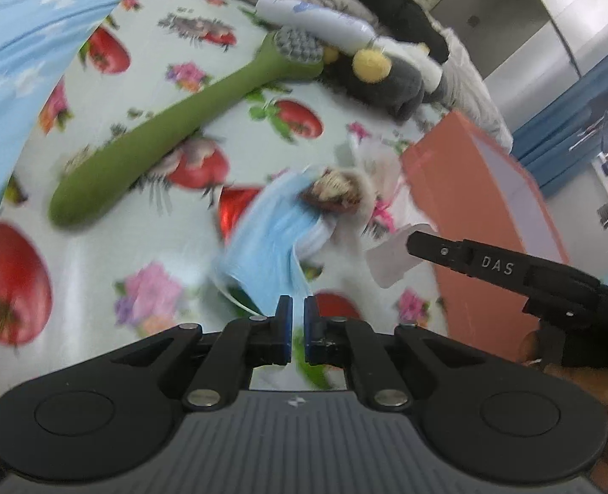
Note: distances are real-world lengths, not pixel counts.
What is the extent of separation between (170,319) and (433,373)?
175 mm

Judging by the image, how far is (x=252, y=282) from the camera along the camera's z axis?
218 mm

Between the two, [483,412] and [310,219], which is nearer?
[483,412]

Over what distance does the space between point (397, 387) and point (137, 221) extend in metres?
0.210

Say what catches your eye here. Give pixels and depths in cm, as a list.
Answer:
- strawberry-print cloth (99, 226): 19.1 cm
- light blue face mask (268, 240): 24.2 cm

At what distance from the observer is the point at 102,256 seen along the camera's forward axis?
18.5 centimetres

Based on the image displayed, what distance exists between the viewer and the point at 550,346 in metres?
0.138

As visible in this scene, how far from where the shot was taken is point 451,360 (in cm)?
7.9

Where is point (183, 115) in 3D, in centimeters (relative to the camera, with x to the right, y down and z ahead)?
(-10.6, -11.4, 24.7)

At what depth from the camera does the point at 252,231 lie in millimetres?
236

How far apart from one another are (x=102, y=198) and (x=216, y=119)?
0.524ft

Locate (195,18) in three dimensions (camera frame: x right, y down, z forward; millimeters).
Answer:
(-162, -340, 363)

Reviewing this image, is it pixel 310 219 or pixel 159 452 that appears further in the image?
pixel 310 219

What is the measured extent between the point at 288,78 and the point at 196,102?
0.616 feet

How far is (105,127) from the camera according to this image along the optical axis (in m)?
0.219

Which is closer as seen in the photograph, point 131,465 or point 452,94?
point 131,465

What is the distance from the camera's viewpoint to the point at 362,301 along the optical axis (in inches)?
11.47

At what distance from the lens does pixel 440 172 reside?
397 millimetres
